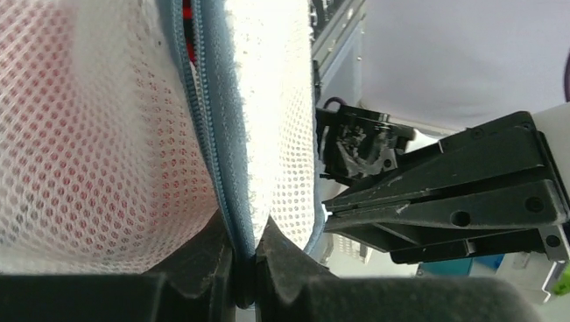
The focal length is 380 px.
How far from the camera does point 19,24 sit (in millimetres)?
137

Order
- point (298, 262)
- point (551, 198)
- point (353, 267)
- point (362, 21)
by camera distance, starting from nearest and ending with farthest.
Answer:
point (298, 262), point (551, 198), point (362, 21), point (353, 267)

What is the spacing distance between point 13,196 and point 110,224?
0.131ft

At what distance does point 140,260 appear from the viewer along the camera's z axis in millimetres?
145

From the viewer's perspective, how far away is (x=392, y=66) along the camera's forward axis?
69.8 cm

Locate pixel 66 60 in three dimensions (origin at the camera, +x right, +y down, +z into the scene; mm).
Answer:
(-84, -38, 137)

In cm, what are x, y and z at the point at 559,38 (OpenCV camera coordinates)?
(36.6, -16.5, 53.8)

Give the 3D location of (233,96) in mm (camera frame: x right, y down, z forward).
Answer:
(-13, -16, 94)

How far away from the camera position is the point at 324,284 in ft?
0.111

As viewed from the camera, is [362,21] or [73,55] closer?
[73,55]

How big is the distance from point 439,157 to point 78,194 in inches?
7.11

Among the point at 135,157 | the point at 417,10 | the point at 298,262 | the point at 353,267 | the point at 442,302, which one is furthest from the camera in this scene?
the point at 353,267

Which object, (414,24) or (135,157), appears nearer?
(135,157)

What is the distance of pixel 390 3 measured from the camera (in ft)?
1.995

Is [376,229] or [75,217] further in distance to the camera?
[376,229]

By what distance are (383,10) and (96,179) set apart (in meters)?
0.591

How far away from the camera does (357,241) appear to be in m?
0.240

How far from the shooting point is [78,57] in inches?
5.36

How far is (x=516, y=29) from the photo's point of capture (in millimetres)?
554

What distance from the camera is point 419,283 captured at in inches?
1.36

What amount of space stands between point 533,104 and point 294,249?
67.2cm

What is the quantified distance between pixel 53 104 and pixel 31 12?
0.037 metres

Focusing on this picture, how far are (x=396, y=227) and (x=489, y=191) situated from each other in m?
0.052
